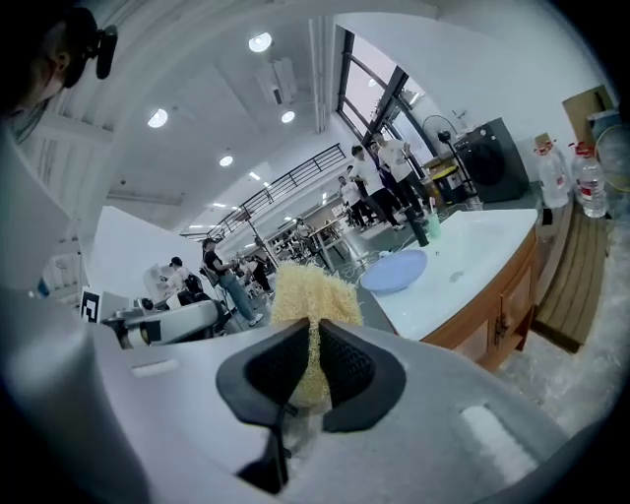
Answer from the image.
The extra depth of the point at (232,157) over the point at (433,331) is 15.4 ft.
Along the camera's viewing axis, the point at (436,189) is 6.6 ft out.
Between the point at (433,331) and the point at (377,175), the distance is 8.8 ft.
Of the point at (343,113) and the point at (377,175), the one farther from the camera is the point at (343,113).
Going straight from the point at (399,152) to the point at (227,202) covers 23.1 ft.
The distance between the camera and the point at (227,202) comes out to 20.7 ft.
From the lens, the point at (399,152) is about 6.2 ft away.
